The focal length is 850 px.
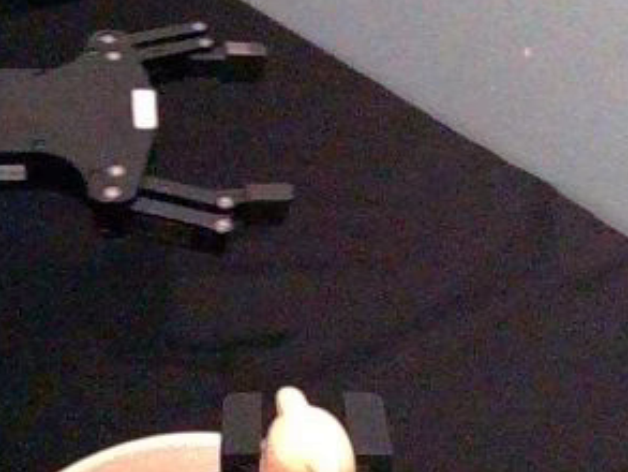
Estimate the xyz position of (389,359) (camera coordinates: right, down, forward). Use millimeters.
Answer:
(35, 57, 410)

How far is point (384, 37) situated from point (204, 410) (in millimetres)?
359

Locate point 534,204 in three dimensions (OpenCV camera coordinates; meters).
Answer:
(0.133, -0.020, 0.521)

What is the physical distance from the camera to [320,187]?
530mm

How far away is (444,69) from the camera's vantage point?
1.947 ft

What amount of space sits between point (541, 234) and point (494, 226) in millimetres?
27

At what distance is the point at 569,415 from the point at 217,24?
488 millimetres

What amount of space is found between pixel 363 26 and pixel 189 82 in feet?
0.469

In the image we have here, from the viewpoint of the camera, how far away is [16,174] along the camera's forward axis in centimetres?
31.4

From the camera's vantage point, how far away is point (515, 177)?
546 millimetres

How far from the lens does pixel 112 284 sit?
1.458 feet

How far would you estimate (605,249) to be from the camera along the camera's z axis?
1.596 feet

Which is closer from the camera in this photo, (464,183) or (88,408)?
(88,408)

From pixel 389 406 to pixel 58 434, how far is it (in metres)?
0.143

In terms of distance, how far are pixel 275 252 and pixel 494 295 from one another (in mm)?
119

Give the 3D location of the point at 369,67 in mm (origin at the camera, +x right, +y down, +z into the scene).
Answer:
(44, -134, 666)

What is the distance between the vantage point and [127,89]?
32.9cm

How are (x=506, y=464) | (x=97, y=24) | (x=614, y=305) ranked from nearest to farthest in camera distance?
(x=506, y=464) → (x=614, y=305) → (x=97, y=24)

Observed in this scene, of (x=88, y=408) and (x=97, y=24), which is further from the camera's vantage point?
(x=97, y=24)

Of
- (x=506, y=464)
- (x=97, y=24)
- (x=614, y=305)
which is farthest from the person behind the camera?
(x=97, y=24)

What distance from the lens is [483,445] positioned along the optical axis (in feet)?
1.217

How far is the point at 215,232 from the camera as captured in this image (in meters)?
0.309

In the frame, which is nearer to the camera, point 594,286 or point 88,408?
point 88,408
